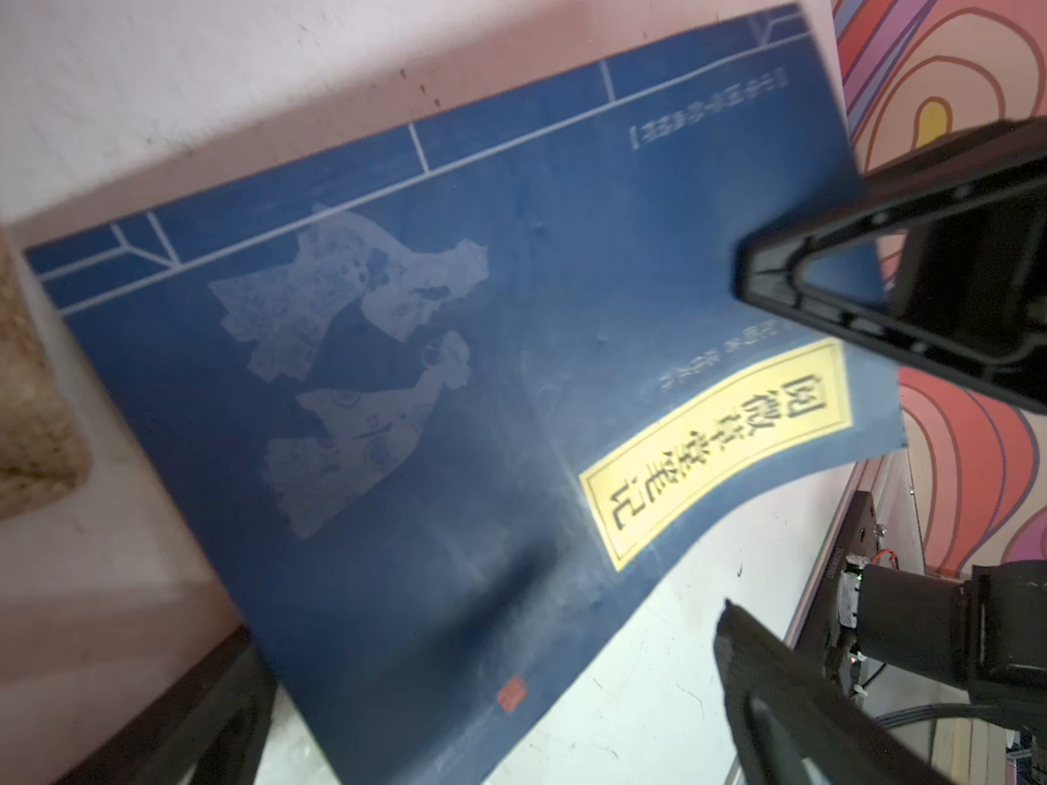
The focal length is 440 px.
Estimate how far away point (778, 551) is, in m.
0.278
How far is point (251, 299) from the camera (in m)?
0.085
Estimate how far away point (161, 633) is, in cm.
8.6
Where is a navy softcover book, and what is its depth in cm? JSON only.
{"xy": [446, 380], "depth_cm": 9.9}
